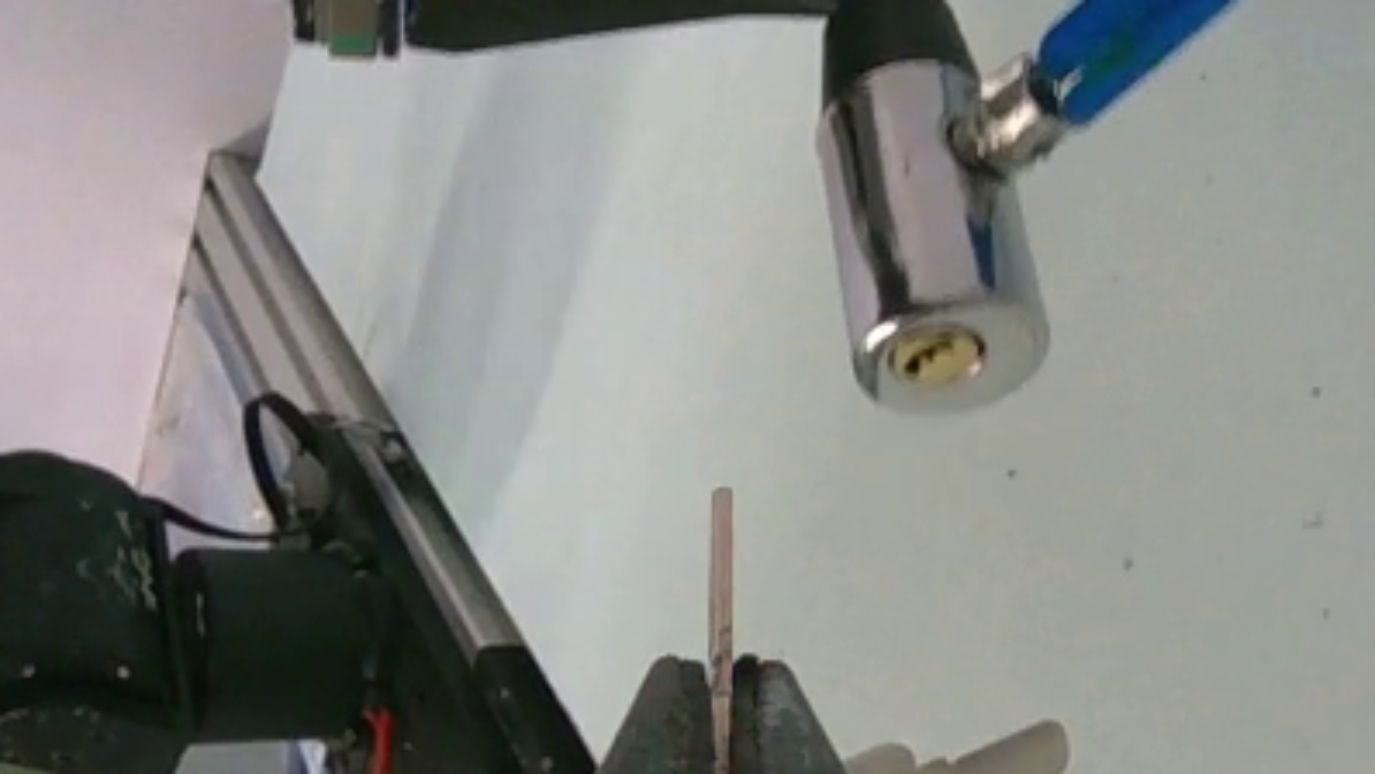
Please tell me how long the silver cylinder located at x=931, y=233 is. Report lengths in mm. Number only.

46

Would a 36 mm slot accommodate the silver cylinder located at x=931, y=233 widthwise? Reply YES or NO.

YES

